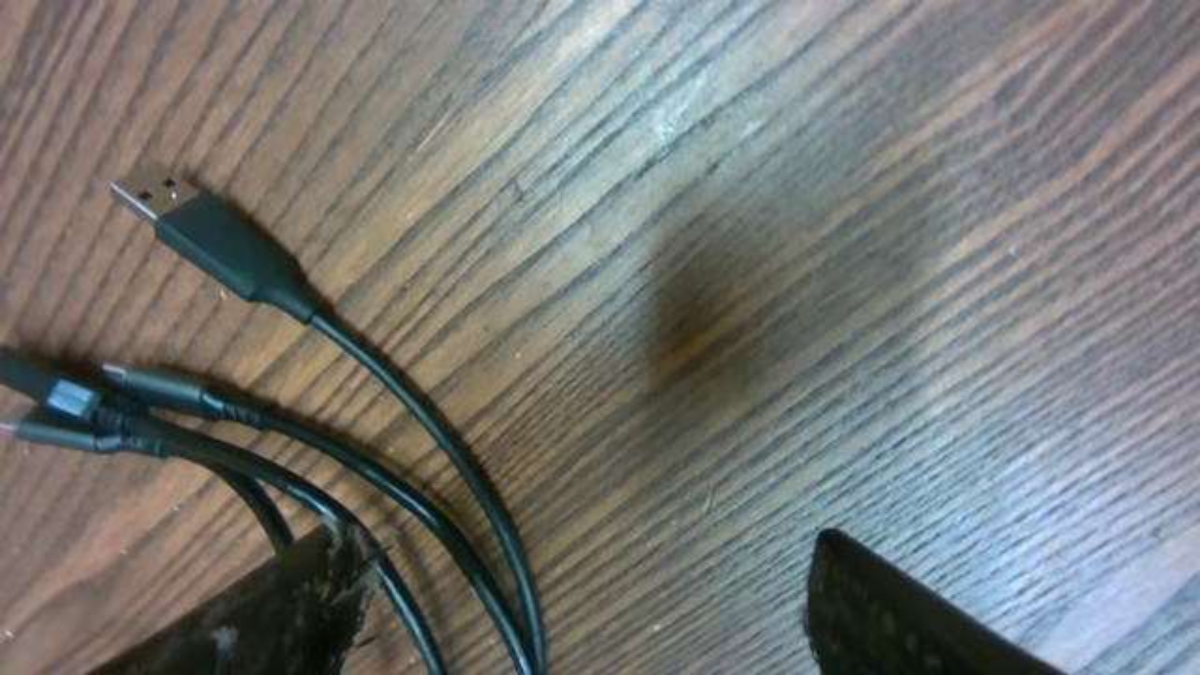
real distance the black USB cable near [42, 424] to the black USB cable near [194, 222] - 69mm
